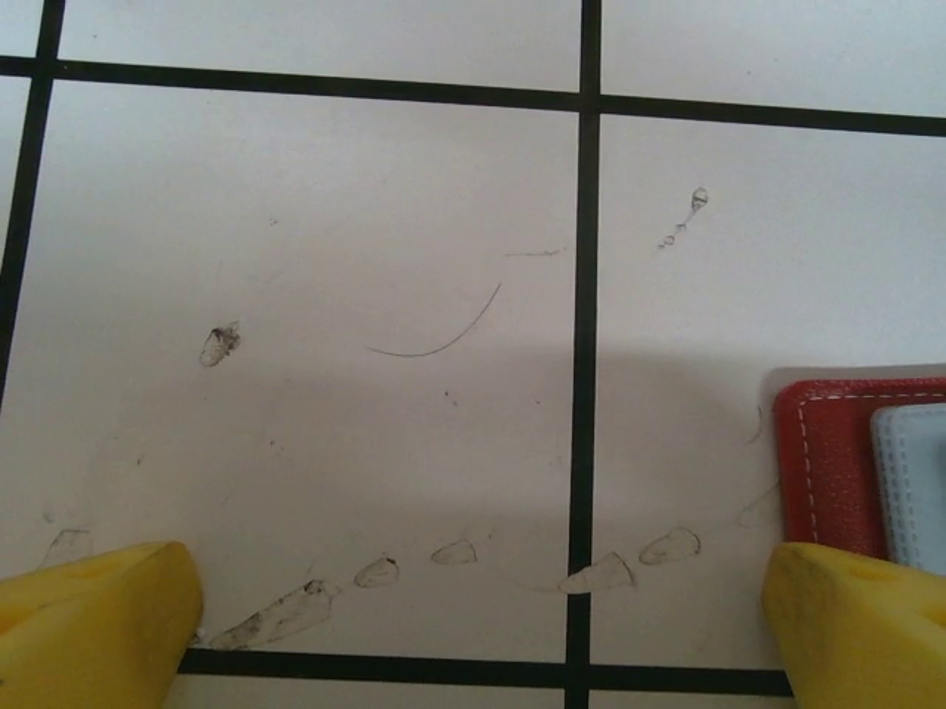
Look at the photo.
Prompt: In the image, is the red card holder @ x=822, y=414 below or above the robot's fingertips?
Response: Above

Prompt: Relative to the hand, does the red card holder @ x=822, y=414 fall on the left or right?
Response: Right

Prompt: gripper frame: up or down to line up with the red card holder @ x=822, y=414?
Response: Up

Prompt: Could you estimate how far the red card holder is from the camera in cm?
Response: 9.7 centimetres

